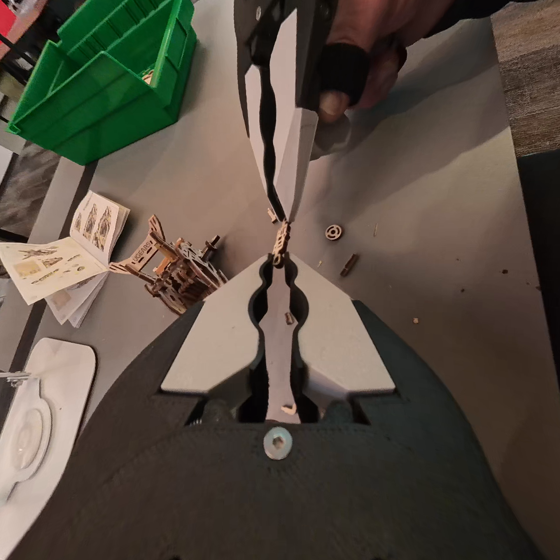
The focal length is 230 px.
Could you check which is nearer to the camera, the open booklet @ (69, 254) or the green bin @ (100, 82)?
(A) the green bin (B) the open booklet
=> A
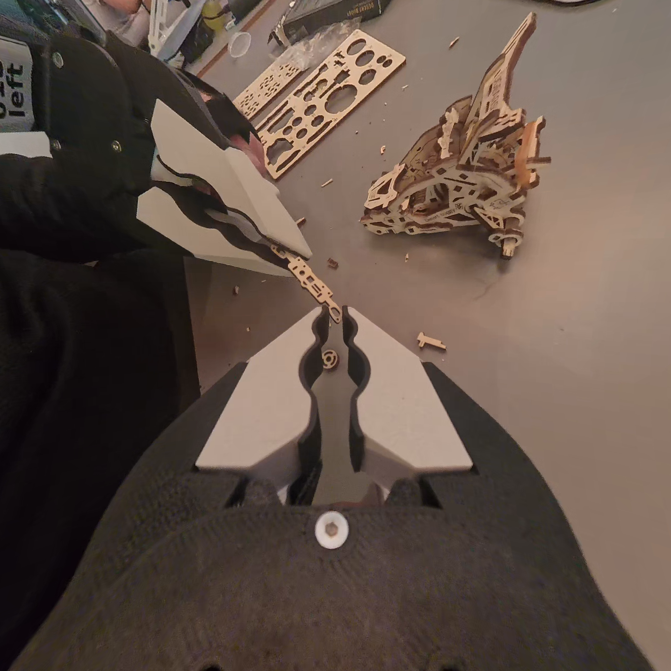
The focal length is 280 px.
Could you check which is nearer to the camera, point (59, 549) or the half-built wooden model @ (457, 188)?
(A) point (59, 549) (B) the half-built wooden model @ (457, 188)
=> B
